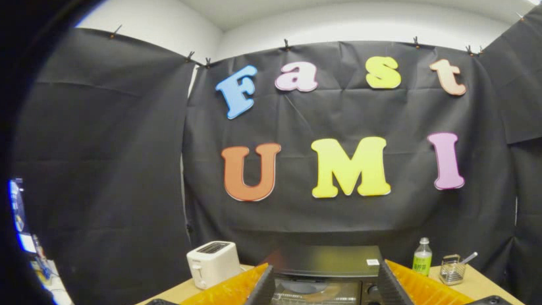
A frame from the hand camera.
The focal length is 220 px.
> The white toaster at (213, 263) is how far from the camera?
~59.4 cm.
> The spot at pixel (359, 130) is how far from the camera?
~92.5 cm.
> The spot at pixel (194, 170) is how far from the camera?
~110.1 cm.
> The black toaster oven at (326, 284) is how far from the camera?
~36.2 cm.
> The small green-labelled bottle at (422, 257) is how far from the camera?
~44.0 cm.
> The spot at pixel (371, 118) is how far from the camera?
~92.3 cm.
